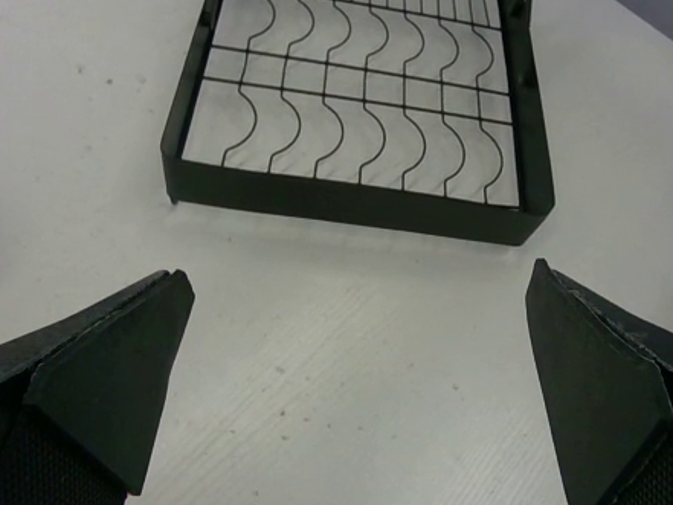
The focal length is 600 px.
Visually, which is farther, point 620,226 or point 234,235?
point 620,226

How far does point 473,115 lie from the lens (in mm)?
528

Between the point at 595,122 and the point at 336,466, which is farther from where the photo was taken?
the point at 595,122

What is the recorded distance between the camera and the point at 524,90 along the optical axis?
1.659ft

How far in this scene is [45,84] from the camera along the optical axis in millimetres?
497

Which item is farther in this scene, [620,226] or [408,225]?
[620,226]

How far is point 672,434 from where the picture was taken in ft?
0.259

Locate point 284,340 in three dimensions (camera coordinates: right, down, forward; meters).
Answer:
(-0.036, 0.061, 0.426)

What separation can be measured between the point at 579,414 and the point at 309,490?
0.994ft

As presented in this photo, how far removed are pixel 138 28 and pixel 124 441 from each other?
504mm

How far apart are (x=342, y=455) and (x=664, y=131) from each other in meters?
0.459

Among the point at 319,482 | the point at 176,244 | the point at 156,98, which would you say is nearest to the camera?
the point at 319,482

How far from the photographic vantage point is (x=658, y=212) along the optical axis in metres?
0.530

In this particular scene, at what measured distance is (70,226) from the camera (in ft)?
1.451

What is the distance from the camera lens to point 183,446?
0.385 meters

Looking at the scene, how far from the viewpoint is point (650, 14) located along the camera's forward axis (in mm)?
704

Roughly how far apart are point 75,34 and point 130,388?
498mm

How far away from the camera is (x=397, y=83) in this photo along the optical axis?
53.1cm

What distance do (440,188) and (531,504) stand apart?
0.244 m

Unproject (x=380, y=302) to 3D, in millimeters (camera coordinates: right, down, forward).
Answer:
(34, 37, 449)

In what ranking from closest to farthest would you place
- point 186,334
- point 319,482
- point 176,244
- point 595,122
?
1. point 319,482
2. point 186,334
3. point 176,244
4. point 595,122

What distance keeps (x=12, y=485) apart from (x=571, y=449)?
0.095 metres

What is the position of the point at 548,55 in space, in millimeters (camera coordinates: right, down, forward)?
(226, -210, 607)
